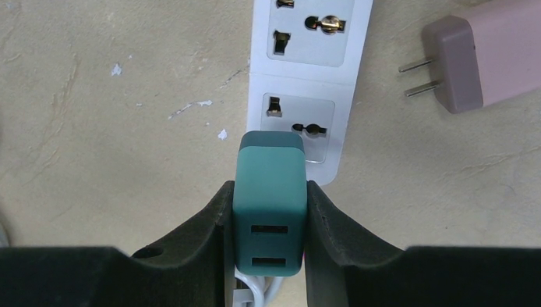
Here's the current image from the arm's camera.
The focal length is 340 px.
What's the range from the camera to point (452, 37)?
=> In camera coordinates, point (452, 37) has a depth of 0.14 m.
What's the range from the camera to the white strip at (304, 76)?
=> In camera coordinates, the white strip at (304, 76) has a depth of 0.15 m.
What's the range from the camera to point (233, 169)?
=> In camera coordinates, point (233, 169) has a depth of 0.22 m.
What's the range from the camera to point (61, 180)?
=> In camera coordinates, point (61, 180) has a depth of 0.24 m.
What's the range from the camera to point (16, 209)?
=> In camera coordinates, point (16, 209) has a depth of 0.26 m.
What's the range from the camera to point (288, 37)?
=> In camera coordinates, point (288, 37) has a depth of 0.15 m.
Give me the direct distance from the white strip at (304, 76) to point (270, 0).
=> As the crow flies, the white strip at (304, 76) to point (270, 0) is 0.03 m.
